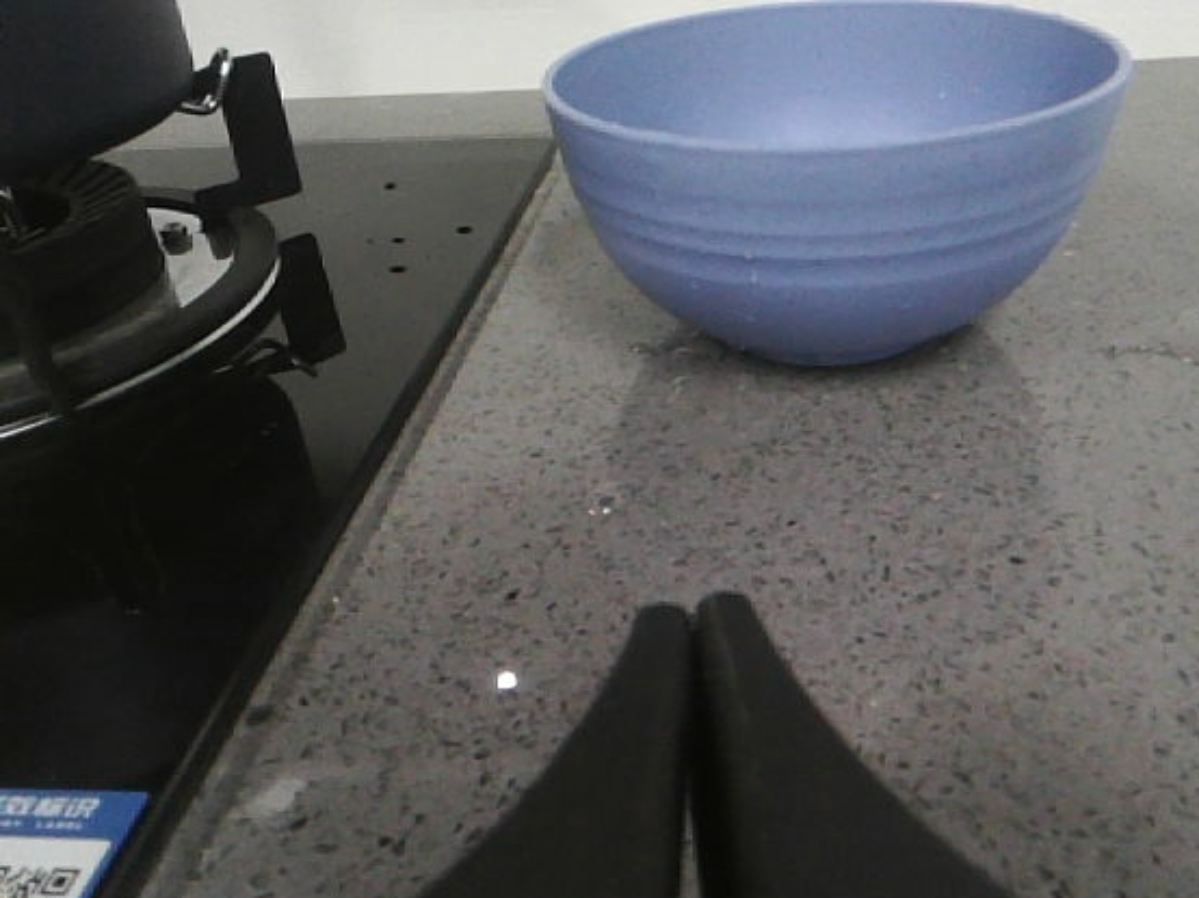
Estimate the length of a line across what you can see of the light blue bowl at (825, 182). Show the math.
True span ≈ 12.4 cm
Edges: (580, 200), (1098, 163)
Span in the image = √((1098 - 580)² + (200 - 163)²) = 519 px
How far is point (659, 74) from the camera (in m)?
0.33
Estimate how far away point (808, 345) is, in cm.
26.3
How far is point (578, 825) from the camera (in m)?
0.07
